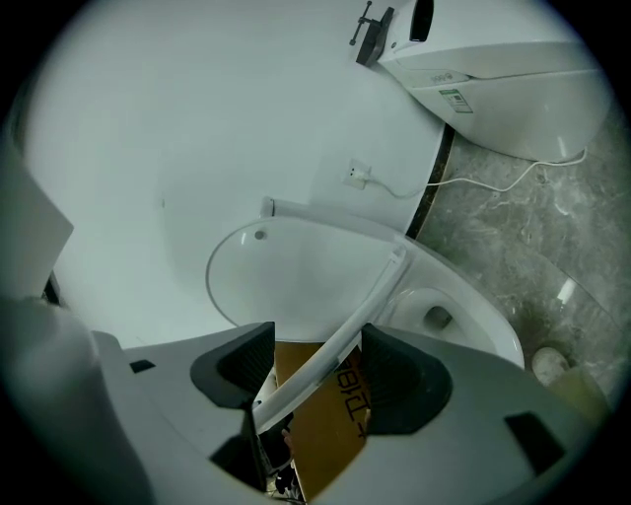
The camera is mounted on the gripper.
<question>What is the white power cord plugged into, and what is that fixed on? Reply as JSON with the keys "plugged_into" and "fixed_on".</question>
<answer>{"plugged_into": "wall outlet", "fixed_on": "white wall"}</answer>
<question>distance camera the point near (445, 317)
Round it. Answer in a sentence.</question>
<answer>I'd estimate 39 centimeters.</answer>
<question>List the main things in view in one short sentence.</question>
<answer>There is a toilet with its lid up, a gripper with black pads, a cardboard box with dark lettering, a wall outlet with a white cord, another white fixture with a black clamp near it, and a grey marbled floor.</answer>
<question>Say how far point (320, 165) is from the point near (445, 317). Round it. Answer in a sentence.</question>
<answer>It's about 65 centimeters.</answer>
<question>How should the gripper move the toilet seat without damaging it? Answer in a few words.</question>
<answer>Grip its rim and swing it slowly on its hinge.</answer>
